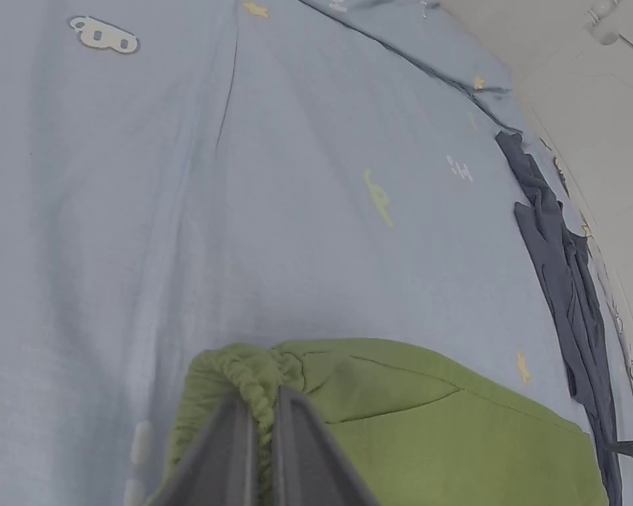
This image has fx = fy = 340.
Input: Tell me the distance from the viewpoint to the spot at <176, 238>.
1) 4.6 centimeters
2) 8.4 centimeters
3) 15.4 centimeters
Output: 3
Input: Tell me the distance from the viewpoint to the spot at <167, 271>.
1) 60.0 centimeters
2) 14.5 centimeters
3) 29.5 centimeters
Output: 2
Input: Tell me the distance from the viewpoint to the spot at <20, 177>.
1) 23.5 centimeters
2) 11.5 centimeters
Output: 2
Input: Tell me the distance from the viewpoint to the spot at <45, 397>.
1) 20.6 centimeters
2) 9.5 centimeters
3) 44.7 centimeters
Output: 2
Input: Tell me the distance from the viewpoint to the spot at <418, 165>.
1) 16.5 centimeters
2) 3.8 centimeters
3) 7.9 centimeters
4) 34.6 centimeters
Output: 4
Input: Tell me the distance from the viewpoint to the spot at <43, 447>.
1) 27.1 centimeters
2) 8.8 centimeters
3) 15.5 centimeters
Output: 2
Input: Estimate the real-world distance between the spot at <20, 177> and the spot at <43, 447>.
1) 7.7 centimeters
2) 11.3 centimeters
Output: 2
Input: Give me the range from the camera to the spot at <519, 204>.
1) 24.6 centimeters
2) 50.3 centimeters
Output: 2
